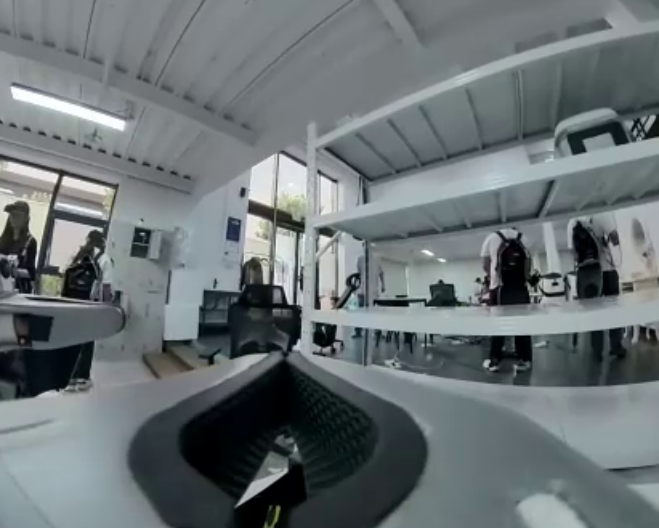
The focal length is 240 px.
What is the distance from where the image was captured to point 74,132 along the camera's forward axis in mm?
1767

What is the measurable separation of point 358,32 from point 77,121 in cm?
323.0

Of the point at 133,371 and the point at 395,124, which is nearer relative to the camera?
the point at 395,124

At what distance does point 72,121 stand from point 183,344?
338.2 cm

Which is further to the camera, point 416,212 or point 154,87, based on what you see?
point 154,87

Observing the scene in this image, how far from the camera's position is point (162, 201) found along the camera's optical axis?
3.14m

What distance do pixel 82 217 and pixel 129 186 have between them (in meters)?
0.87

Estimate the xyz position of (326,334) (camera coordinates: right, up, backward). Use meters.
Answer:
(-0.022, -0.690, -2.358)

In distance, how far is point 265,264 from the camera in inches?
188.55

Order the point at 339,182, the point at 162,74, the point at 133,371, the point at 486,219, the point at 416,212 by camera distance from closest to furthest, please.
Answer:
the point at 416,212, the point at 486,219, the point at 162,74, the point at 133,371, the point at 339,182

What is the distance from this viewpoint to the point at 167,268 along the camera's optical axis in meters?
3.02

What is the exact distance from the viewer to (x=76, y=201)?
2.31 metres

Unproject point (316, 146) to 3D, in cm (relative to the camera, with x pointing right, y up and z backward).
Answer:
(-5.1, 57.8, -111.2)

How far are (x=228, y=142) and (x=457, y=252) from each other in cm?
616.3

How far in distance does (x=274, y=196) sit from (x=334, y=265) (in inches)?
101.51

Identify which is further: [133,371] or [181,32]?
[133,371]

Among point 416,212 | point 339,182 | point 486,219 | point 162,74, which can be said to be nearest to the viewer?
point 416,212

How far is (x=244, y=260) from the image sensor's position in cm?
431.8

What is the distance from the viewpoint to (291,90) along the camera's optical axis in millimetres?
1802

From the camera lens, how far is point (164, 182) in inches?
120.04

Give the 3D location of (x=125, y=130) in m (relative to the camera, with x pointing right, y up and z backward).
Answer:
(-2.404, 1.569, -1.995)

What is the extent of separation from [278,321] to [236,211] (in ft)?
10.30

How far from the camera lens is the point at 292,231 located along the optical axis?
555.0 cm
